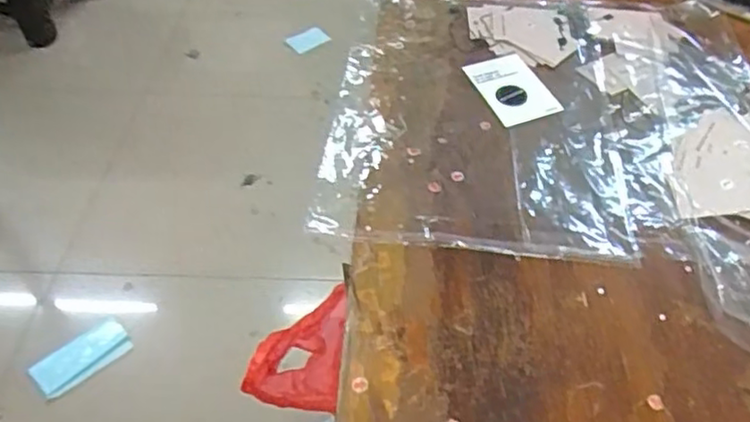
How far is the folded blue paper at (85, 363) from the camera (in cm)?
122.7
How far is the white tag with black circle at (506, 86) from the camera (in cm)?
63.1
